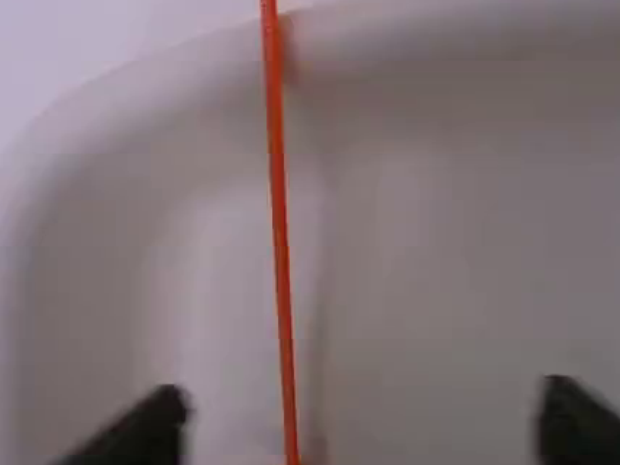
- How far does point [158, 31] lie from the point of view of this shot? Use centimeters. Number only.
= 15.6
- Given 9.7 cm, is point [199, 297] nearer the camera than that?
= no
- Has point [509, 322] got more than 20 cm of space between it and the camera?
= no
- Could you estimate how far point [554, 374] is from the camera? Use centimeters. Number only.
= 11.9
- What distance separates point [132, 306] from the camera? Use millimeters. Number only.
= 146
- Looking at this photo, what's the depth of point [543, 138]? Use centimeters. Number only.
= 11.9
